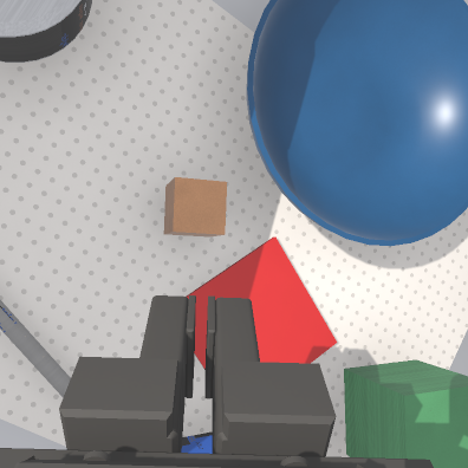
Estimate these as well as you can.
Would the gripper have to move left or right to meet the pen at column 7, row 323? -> left
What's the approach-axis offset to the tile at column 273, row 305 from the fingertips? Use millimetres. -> ~110 millimetres
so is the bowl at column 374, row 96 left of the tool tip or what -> no
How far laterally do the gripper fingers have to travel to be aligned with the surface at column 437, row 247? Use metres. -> right: 0.156 metres
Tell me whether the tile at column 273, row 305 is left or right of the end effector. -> right
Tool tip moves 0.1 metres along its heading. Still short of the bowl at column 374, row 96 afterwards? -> yes
